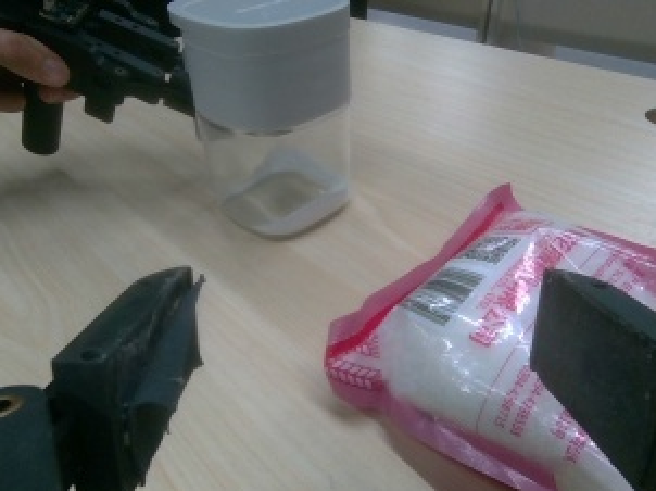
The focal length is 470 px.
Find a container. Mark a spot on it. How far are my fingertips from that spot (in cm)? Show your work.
Where the fingertips would meet: at (357, 287), depth ~ 11.2 cm
Container: at (266, 46), depth ~ 20.5 cm
Ahead = object depth - fingertip depth = 20.5 - 11.2 = 9.3 cm
Right of the fingertips ~ -3.2 cm
Down from the fingertips ~ -9.9 cm
Distance = sqrt(ahead**2 + right**2 + down**2) = sqrt(9.3**2 + (-3.2)**2 + (-9.9)**2) = 14.0 cm
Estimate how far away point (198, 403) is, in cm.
19.1
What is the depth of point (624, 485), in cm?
12.3
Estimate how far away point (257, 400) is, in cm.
19.0
